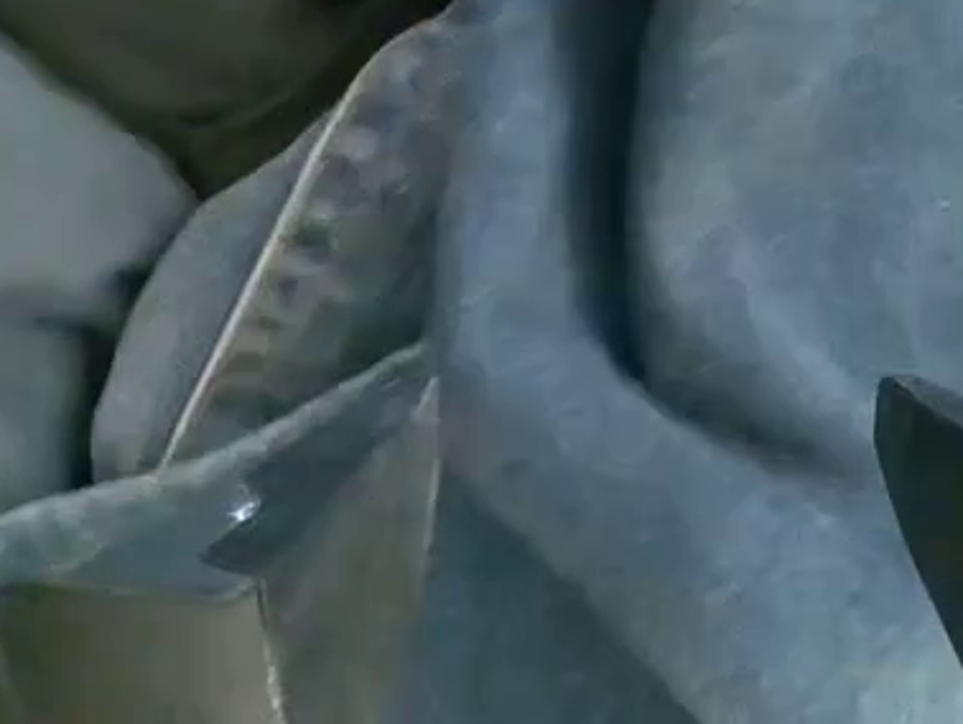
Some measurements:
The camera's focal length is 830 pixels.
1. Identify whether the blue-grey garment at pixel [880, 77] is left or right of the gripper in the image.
right
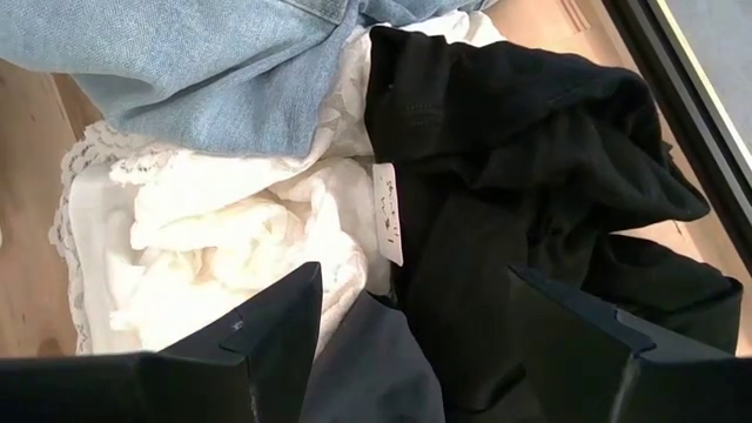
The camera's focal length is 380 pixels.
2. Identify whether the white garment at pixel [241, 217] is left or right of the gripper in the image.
left
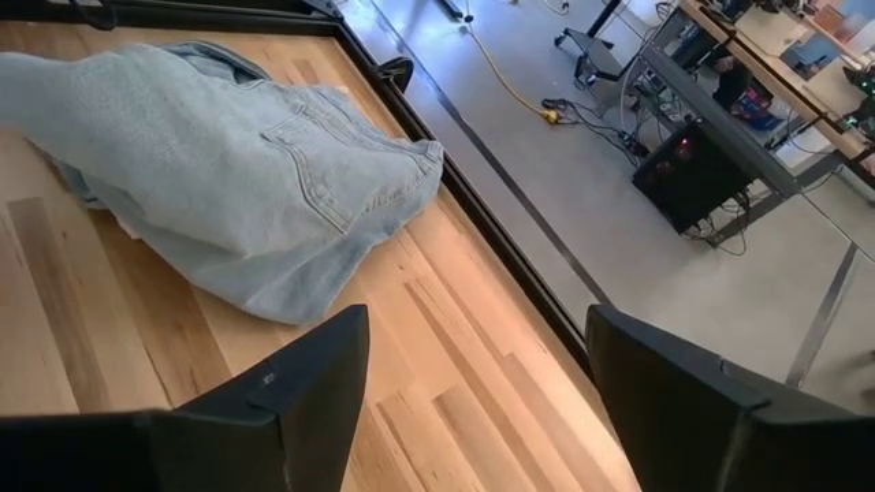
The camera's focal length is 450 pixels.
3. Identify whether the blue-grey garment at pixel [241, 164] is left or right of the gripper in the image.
left
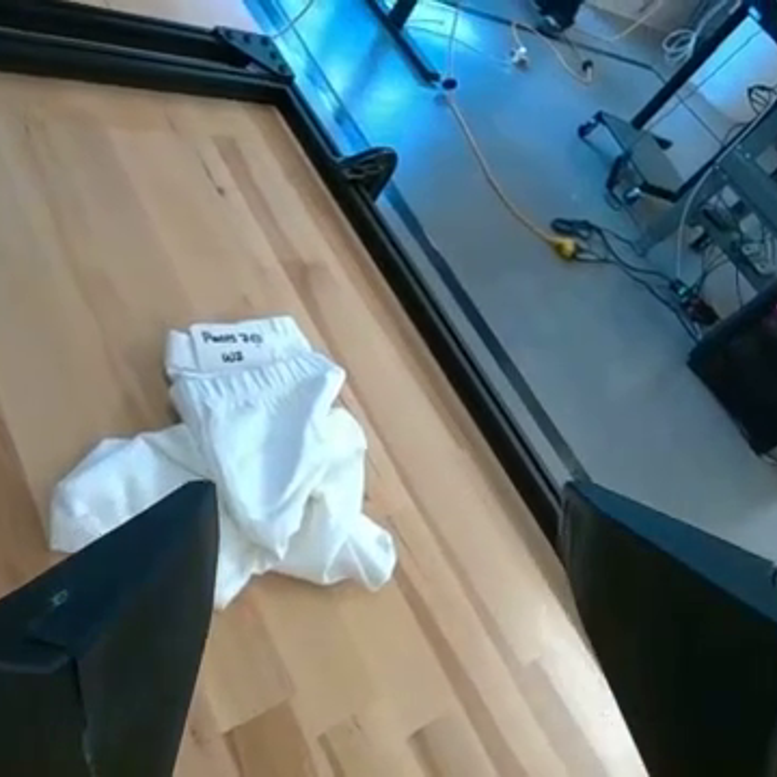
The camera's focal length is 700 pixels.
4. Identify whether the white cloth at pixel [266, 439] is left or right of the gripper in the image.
left
